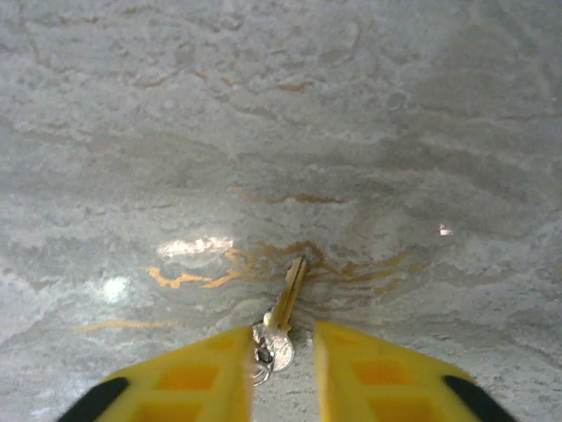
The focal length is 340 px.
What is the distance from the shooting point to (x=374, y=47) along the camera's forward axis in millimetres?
75

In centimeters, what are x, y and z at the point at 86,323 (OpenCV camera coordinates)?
(-6.7, 3.8, 11.6)

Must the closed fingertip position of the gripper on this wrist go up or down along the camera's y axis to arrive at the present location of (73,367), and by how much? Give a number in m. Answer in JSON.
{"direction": "down", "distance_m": 0.022}

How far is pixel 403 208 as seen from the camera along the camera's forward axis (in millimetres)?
85

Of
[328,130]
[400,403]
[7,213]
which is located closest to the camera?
[400,403]

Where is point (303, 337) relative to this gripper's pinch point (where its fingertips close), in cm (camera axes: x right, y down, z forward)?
(0.5, 0.2, 1.0)

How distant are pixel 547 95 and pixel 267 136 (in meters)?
0.062

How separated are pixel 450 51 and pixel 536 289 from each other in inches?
2.47

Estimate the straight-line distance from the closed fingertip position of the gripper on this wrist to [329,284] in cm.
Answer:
2.0

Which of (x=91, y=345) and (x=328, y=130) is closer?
(x=328, y=130)

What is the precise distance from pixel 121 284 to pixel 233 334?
4.6 centimetres

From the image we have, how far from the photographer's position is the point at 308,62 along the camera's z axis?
0.257ft

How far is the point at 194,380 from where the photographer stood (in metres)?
0.073

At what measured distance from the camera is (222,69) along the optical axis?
0.082 m

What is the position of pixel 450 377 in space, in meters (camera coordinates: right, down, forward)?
(0.031, 0.031, 0.063)

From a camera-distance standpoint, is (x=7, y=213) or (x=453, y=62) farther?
(x=7, y=213)

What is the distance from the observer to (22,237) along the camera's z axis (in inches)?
4.28

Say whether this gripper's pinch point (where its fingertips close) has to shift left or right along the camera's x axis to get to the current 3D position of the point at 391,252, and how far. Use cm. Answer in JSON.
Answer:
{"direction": "right", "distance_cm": 2.7}

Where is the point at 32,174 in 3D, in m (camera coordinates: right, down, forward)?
(-0.074, -0.011, 0.100)

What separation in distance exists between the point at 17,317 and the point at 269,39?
12.7cm

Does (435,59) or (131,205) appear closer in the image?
(435,59)

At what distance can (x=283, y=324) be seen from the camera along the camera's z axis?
3.93 inches

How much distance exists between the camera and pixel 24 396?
0.134 m

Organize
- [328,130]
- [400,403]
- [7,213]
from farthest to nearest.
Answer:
[7,213]
[328,130]
[400,403]

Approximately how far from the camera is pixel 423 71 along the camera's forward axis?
75 millimetres

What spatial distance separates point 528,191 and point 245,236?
0.231ft

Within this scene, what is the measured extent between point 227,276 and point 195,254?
0.45 inches
